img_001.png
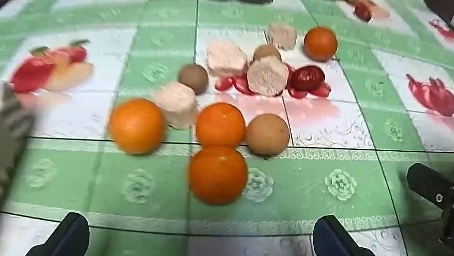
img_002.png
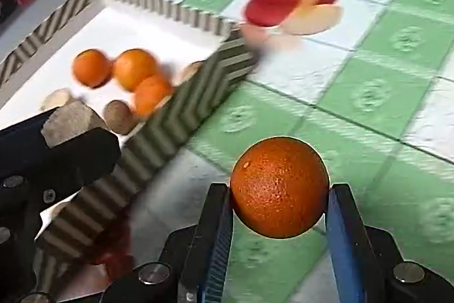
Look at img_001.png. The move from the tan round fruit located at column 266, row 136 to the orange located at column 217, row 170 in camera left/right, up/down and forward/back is 0.030m to the left, 0.018m down and 0.023m back.
